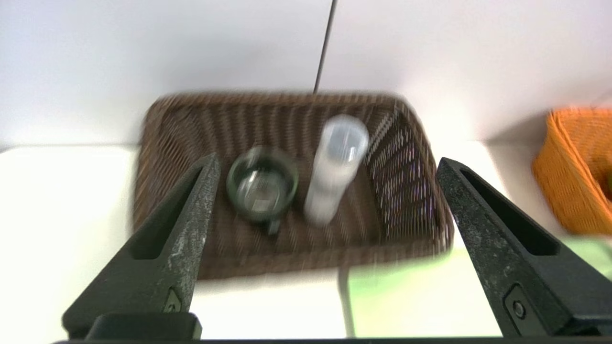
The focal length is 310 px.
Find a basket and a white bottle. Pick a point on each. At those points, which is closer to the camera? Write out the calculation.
Basket: pixel (572, 163), depth ≈ 38.6 cm
White bottle: pixel (345, 139), depth ≈ 25.3 cm
Depths: 25.3 < 38.6
Answer: white bottle
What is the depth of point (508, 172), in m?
0.471
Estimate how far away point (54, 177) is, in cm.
38.0
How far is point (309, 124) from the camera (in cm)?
38.0
